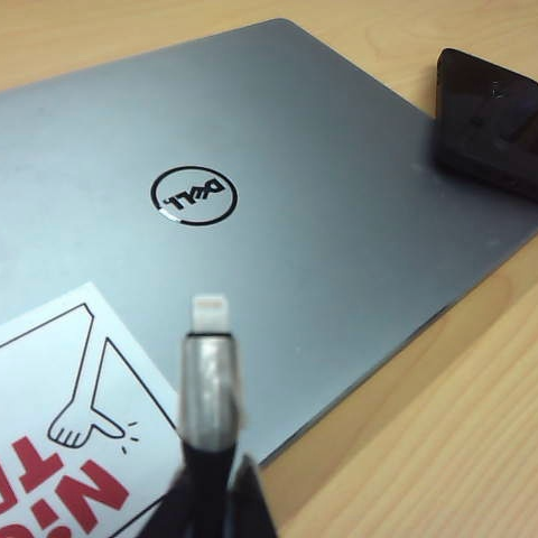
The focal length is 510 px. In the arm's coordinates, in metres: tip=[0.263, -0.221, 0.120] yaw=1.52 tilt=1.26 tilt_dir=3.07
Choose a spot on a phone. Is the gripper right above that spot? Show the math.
Phone: pixel (498, 135)
Going straight down, the gripper lands at: (217, 474)
Gap right in the picture ≈ 0.144 m
Gap up in the picture ≈ 0.226 m
Picture right, in the arm's axes = (cos(yaw), sin(yaw)) = (cos(1.52), sin(1.52)) = (0.051, 0.999)
Picture up, in the arm's axes = (-sin(yaw), cos(yaw)) = (-0.999, 0.051)
Move = gap right * picture right + gap up * picture up = 0.144 * (0.051, 0.999) + 0.226 * (-0.999, 0.051) = (-0.218, 0.155) m
Goal = tip + move = (0.263, -0.221) + (-0.218, 0.155) = (0.045, -0.066) m
Distance to move = sqrt((-0.218)^2 + 0.155^2) = 0.267 m
Lined up (within 0.02 m)? 0.267 >= 0.02, so no
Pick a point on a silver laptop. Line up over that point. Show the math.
Silver laptop: pixel (239, 165)
Going straight down, the gripper lands at: (217, 474)
Gap right in the picture ≈ -0.003 m
Gap up in the picture ≈ 0.178 m
Picture right, in the arm's axes = (cos(yaw), sin(yaw)) = (cos(1.52), sin(1.52)) = (0.051, 0.999)
Picture up, in the arm's axes = (-sin(yaw), cos(yaw)) = (-0.999, 0.051)
Move = gap right * picture right + gap up * picture up = -0.003 * (0.051, 0.999) + 0.178 * (-0.999, 0.051) = (-0.178, 0.006) m
Goal = tip + move = (0.263, -0.221) + (-0.178, 0.006) = (0.085, -0.215) m
Distance to move = sqrt((-0.178)^2 + 0.006^2) = 0.178 m
Lined up already (within 0.02 m)? 0.178 >= 0.02, so no
